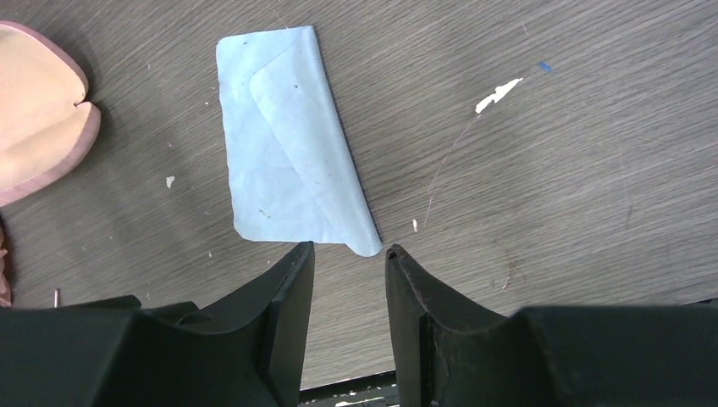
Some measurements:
- How much approach distance remains between the fingertips and the light blue cloth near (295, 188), in centimeters? Roughly is fine. Answer in JSON.
- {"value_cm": 9}
- hmm, the light blue cloth... left of my hand or right? Answer in JSON.
- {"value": "left"}
